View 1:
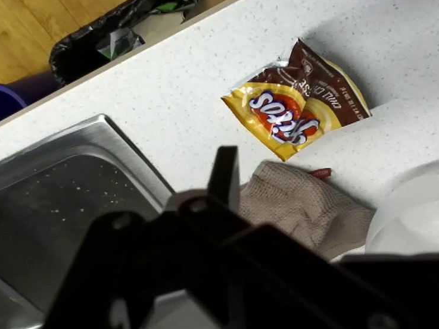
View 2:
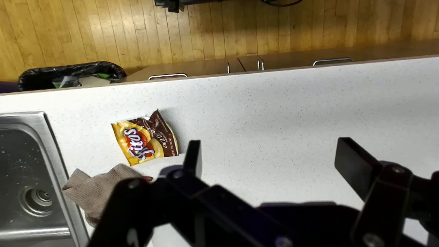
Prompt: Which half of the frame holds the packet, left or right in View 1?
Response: Right

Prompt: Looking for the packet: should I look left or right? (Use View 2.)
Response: Left

